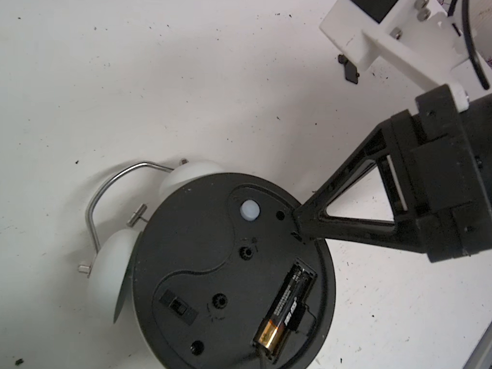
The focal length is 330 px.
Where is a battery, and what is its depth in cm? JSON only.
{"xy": [287, 310], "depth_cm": 18.4}
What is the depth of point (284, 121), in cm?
31.3
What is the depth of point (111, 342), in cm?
19.0
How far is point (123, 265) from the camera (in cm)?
17.6
